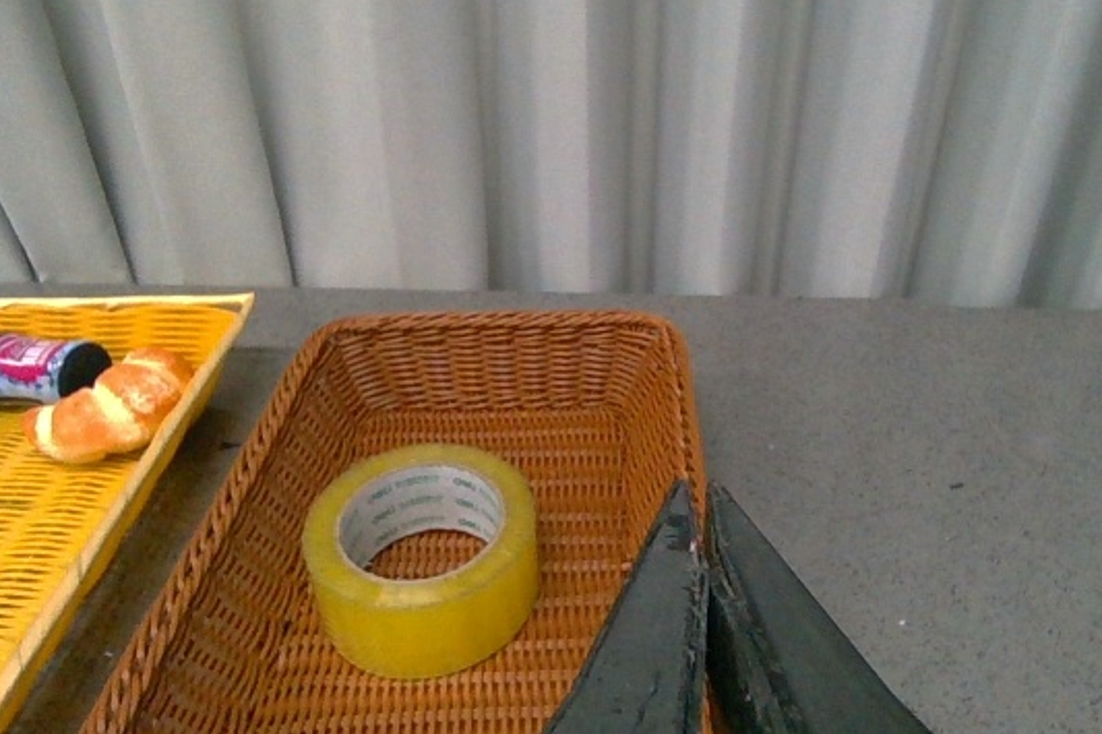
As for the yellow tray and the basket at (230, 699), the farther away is the yellow tray.
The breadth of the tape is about 3.9 in.
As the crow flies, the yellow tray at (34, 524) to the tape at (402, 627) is 10.4 in.
